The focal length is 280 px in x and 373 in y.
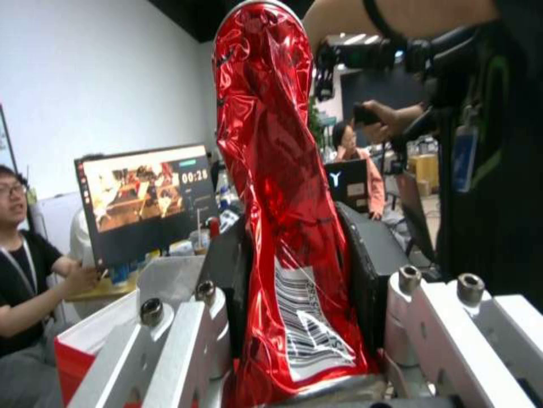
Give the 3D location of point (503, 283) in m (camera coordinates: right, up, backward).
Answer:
(0.470, -0.119, -0.549)

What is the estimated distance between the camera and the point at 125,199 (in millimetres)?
1052

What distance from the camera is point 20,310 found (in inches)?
41.92

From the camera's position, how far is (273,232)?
107mm

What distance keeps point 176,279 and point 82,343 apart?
0.132 metres

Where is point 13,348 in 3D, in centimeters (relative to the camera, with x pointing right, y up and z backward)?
(-106.4, -44.8, -113.1)

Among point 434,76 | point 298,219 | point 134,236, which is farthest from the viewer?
point 134,236

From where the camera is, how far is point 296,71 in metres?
0.116

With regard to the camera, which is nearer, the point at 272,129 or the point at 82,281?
the point at 272,129

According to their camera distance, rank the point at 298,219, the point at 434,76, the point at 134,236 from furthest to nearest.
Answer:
the point at 134,236 > the point at 434,76 > the point at 298,219

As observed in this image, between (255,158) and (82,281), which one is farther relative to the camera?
(82,281)

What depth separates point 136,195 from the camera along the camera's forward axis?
3.528 ft

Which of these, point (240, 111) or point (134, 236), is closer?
point (240, 111)

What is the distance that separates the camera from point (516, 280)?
0.532m

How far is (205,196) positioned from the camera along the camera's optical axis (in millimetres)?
1233

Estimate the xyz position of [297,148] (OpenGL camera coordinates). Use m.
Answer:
(0.010, 0.016, -0.106)

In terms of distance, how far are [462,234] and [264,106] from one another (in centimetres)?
67.5

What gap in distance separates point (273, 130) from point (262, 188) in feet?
0.058

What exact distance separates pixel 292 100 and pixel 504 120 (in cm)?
61.1

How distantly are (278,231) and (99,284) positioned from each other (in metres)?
1.249

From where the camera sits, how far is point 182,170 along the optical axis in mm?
1179

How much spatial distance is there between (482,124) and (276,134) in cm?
63.7

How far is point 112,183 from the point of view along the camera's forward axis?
3.371ft
